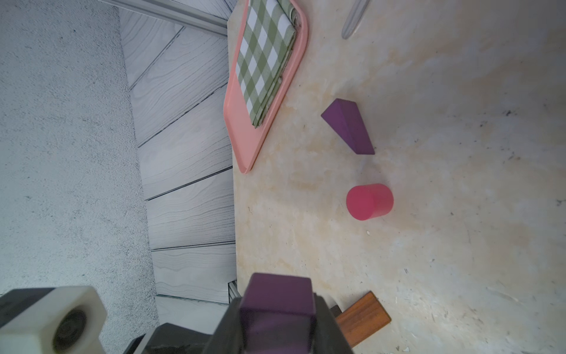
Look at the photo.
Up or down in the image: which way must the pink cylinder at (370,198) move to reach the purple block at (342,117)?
up

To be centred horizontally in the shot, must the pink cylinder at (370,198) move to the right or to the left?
left

